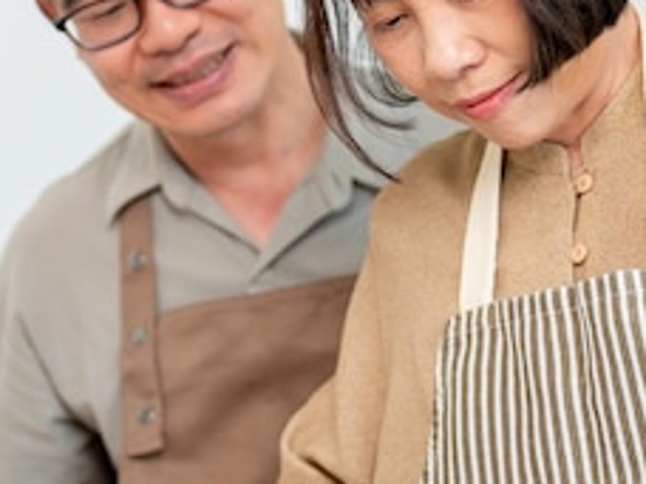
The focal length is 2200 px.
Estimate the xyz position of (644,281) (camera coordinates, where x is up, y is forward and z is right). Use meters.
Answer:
(-0.03, 1.50, 0.22)

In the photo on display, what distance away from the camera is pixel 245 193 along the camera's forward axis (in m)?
2.17

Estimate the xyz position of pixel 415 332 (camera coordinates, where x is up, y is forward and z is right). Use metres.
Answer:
(-0.07, 1.65, 0.07)

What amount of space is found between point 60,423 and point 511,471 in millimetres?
748

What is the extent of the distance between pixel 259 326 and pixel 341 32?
0.54 m

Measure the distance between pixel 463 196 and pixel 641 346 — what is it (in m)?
0.24

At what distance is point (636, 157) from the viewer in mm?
1558

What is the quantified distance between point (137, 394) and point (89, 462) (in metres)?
0.13

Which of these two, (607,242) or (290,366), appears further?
(290,366)

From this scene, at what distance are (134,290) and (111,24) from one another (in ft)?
0.87

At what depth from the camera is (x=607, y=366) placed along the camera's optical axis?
4.92ft

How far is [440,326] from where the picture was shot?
5.37ft

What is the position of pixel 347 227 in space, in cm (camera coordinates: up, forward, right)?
(1, 214, 2)

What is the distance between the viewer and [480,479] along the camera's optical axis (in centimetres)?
156

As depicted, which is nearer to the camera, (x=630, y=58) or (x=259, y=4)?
(x=630, y=58)

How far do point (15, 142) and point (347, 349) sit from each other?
3.84 ft

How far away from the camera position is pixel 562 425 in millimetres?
1531

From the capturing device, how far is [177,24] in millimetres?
2013

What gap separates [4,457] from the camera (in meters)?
2.18

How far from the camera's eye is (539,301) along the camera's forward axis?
155 centimetres

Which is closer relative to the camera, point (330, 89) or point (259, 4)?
point (330, 89)
